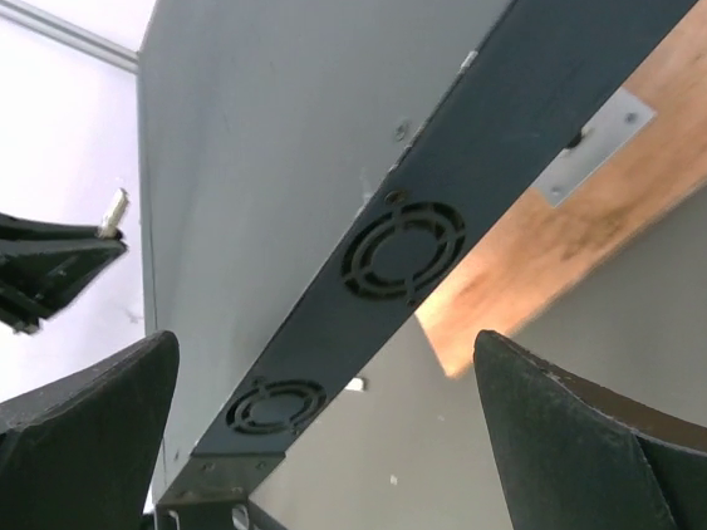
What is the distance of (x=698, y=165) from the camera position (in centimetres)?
34.7

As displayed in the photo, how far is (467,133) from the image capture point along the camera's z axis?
0.382 feet

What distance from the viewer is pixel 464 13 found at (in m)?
0.106

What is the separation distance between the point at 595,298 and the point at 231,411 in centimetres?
32.0

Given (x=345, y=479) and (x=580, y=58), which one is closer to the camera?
(x=580, y=58)

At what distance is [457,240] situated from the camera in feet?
0.476

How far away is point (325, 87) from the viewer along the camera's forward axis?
152 millimetres

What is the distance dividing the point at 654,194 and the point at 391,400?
0.317m

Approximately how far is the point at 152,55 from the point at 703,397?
487mm

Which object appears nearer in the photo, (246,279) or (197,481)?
(246,279)

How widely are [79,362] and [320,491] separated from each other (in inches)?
21.72

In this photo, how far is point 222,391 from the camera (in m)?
0.170

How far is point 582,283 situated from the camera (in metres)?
0.399

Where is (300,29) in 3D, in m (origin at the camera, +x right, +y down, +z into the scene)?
(-0.019, -0.083, 0.174)

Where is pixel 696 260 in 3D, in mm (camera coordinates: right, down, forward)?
(236, -3, 343)

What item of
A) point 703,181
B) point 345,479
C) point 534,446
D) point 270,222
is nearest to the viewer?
point 534,446

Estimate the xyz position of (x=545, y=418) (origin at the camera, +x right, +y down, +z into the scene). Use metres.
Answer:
(0.039, 0.031, 0.100)

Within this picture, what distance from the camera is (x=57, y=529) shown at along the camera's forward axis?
0.081m

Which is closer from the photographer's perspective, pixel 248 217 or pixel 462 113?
pixel 462 113

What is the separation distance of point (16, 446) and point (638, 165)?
41.8 cm

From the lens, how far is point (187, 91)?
0.290 meters

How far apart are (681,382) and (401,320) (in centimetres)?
27.5

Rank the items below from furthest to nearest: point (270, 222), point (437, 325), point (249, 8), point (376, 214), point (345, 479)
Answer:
point (345, 479) → point (437, 325) → point (249, 8) → point (270, 222) → point (376, 214)
